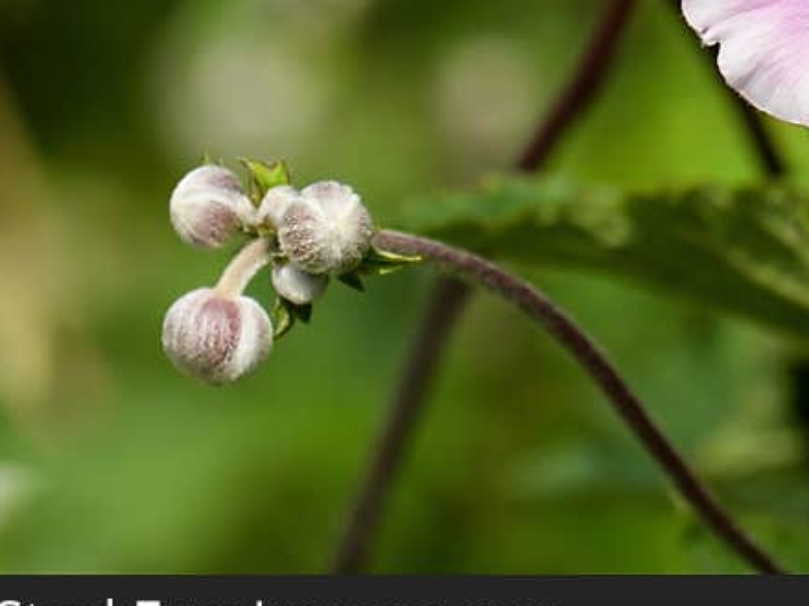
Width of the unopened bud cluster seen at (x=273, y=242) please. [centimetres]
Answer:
Around 2.3 cm across.
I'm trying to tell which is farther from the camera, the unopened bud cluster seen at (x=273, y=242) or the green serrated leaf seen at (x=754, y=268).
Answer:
The green serrated leaf is further away.
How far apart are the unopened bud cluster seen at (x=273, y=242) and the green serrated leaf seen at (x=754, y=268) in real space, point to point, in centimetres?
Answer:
Somewhere around 7.4 cm.
